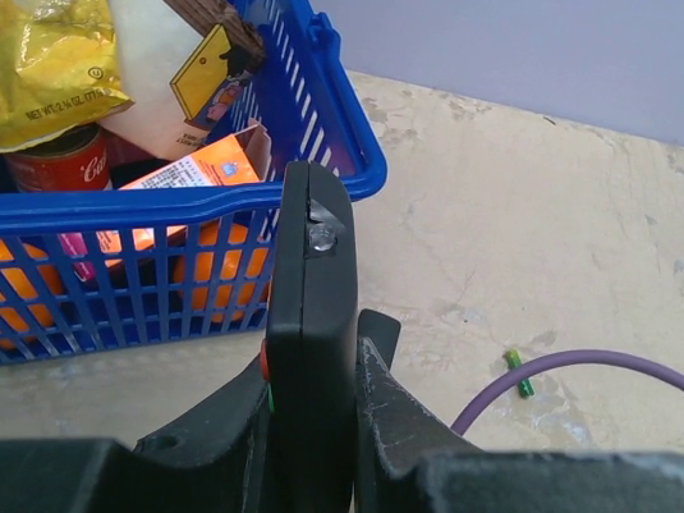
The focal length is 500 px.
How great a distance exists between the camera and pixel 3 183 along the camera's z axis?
1.255 ft

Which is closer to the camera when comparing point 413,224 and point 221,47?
point 221,47

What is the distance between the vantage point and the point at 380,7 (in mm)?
596

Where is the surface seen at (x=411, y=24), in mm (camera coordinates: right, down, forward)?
(85, -285, 613)

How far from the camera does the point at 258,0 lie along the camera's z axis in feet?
1.36

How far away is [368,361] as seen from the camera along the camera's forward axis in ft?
0.39

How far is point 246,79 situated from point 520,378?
341 millimetres

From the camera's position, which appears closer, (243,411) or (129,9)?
(243,411)

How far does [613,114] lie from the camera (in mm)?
713

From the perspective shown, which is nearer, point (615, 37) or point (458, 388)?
point (458, 388)

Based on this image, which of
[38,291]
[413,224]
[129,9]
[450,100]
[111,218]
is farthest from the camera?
[450,100]

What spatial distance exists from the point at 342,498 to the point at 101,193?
171 mm

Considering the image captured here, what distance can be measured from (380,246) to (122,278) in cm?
26.1

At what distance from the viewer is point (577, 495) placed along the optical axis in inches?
1.21

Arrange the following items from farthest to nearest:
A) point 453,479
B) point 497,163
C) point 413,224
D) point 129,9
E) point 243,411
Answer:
point 497,163 → point 413,224 → point 129,9 → point 243,411 → point 453,479

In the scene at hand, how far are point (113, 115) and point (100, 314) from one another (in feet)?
0.45

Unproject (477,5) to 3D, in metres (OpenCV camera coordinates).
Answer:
(0.162, -0.299, 0.592)

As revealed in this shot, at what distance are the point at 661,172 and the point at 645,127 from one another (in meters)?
0.08

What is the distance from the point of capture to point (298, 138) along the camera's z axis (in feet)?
1.10

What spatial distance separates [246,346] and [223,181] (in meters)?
0.14

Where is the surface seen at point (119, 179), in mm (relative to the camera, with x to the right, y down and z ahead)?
(-184, -63, 416)

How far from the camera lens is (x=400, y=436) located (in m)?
0.08

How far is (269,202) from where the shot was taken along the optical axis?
0.23 m
